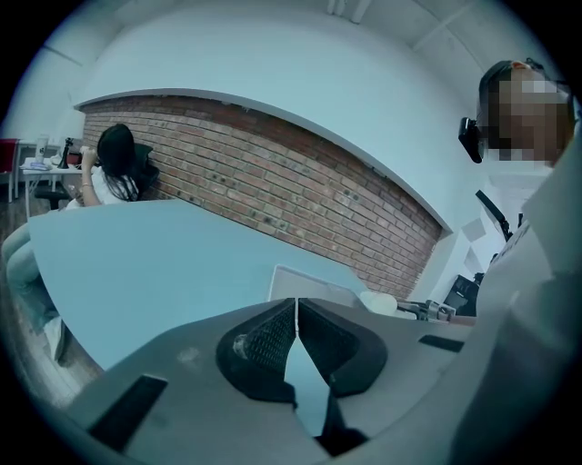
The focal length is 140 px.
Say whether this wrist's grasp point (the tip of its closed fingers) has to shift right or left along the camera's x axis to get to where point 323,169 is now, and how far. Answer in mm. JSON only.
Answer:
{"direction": "right", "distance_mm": 177}

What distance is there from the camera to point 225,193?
769 millimetres

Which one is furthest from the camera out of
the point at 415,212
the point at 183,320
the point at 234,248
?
the point at 415,212

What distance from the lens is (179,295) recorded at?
0.20 meters

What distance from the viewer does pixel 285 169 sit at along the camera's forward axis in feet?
2.53

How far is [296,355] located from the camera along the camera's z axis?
19.3 cm

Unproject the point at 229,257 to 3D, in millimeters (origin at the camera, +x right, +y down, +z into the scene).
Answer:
(-203, 81, 414)

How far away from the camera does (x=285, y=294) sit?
0.33 metres

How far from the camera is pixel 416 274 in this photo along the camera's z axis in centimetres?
103.3

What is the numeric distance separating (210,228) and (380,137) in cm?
103.8

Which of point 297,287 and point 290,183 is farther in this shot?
point 290,183

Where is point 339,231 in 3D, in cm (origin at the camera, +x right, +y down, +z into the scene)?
(30.7, -0.8, 87.6)

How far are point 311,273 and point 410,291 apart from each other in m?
1.29

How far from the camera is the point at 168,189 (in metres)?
0.72

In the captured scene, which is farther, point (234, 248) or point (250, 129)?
point (250, 129)

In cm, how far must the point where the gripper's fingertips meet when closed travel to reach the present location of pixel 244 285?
26.4

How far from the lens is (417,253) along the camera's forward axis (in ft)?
3.22

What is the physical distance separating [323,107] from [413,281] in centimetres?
161.2

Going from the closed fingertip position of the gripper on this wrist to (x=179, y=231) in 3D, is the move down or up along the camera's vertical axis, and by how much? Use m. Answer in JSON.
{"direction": "up", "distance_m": 0.058}

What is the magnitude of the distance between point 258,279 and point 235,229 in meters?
0.40

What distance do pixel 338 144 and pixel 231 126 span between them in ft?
2.17

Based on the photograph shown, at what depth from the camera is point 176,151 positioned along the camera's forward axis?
2.205 ft

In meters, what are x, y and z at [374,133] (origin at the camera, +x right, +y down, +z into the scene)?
(0.471, -0.573, 0.627)

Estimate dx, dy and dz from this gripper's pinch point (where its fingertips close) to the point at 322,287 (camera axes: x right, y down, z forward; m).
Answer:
(0.092, 0.135, 0.334)

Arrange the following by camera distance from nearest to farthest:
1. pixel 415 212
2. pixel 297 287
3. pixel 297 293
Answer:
pixel 297 293, pixel 297 287, pixel 415 212

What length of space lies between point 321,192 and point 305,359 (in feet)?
2.61

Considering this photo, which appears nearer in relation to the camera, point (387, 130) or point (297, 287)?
point (297, 287)
